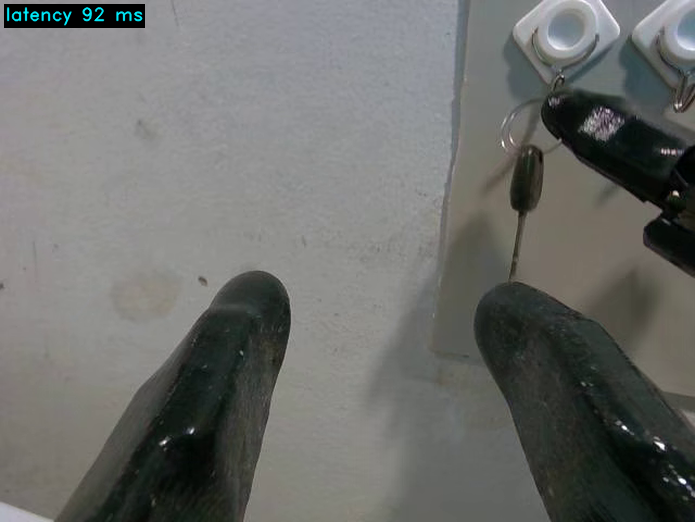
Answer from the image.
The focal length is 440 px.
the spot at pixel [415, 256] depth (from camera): 29 centimeters
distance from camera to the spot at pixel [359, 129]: 29 centimeters
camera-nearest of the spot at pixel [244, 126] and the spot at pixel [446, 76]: The spot at pixel [446, 76]
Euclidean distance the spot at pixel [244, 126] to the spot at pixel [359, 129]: 8 centimeters
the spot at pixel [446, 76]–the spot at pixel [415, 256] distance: 11 centimeters
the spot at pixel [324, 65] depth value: 28 centimeters
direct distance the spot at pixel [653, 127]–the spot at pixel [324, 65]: 20 centimeters
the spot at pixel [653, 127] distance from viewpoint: 15 centimeters
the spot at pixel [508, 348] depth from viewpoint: 9 centimeters
